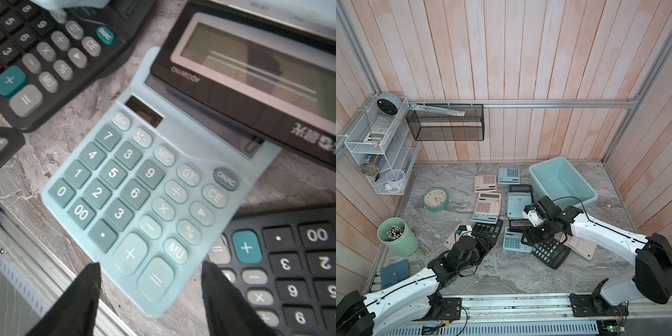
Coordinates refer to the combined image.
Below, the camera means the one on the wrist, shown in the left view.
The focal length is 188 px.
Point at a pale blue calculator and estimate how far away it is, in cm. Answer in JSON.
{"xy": [141, 189], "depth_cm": 12.6}
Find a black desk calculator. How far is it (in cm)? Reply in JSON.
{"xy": [287, 87], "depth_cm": 10.2}
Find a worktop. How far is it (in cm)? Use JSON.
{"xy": [57, 139], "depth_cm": 22.8}
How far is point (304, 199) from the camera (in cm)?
13.6
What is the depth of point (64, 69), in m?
0.142
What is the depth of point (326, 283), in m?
0.122
